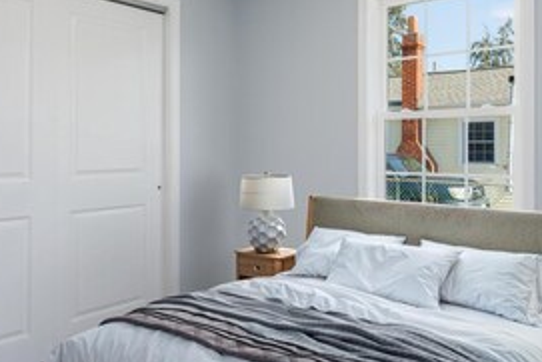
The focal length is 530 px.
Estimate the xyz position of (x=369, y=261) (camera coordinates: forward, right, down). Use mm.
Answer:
(2805, 522, 415)

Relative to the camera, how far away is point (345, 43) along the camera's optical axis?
3678 mm

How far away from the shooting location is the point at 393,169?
3.65 meters

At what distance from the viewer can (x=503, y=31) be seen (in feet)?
10.2

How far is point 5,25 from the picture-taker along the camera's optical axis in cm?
299

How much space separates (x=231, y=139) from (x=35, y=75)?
165cm

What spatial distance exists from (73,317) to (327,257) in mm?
1654

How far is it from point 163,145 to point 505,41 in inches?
94.9

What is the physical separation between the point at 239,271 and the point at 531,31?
235 cm

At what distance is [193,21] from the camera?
3.98 meters

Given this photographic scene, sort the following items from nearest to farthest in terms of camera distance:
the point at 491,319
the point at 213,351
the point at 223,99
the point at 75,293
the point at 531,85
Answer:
the point at 213,351, the point at 491,319, the point at 531,85, the point at 75,293, the point at 223,99

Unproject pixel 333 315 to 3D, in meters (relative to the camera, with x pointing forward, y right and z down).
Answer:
(2.27, 0.27, 0.56)

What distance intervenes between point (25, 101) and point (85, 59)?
19.2 inches

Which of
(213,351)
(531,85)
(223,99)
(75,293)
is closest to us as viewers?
(213,351)

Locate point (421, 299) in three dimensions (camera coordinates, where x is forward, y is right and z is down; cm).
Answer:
(253, 72, 55)

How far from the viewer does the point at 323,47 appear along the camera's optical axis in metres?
3.80

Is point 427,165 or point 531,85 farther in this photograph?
point 427,165

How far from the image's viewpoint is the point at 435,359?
5.86 feet

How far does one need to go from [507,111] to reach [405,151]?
0.73m

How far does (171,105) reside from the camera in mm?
3866

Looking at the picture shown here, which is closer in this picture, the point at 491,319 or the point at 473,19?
the point at 491,319

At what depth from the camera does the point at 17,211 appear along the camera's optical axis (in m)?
3.11
